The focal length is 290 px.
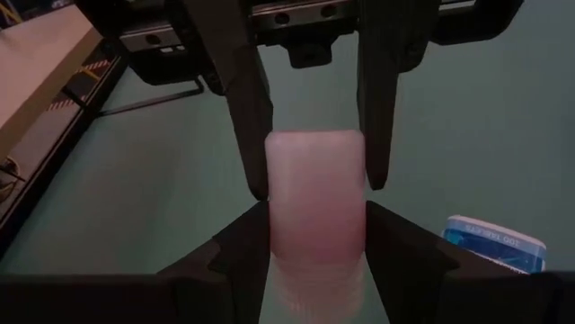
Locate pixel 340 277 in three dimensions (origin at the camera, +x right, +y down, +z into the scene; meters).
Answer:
(0.017, 0.038, 0.097)

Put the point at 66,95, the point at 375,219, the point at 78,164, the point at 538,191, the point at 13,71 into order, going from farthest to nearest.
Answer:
the point at 66,95 > the point at 78,164 > the point at 13,71 > the point at 538,191 > the point at 375,219

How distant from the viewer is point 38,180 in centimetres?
38.8

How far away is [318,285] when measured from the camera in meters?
0.098

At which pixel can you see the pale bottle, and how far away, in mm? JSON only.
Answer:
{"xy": [315, 202], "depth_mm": 94}

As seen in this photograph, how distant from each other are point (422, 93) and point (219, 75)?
9.63 inches

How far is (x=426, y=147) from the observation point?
0.251 m

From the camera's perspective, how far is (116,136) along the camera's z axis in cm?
41.4

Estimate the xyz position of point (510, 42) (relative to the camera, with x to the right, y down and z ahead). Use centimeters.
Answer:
(22.4, -12.4, 29.2)

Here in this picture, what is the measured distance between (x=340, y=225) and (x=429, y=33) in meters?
0.089

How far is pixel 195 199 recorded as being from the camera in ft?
0.972

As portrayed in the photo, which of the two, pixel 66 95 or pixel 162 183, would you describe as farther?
pixel 66 95

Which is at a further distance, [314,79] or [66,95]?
[66,95]

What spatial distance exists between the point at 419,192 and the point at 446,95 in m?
0.111

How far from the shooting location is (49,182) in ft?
1.294

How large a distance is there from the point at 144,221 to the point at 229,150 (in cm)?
11.5

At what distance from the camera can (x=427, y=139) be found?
255 millimetres

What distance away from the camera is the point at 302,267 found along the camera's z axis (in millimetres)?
97
